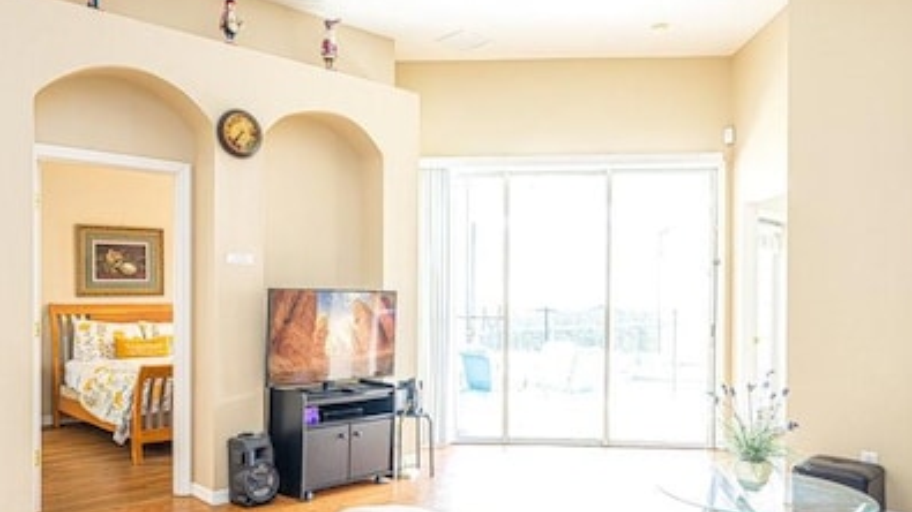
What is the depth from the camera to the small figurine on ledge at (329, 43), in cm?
518.8
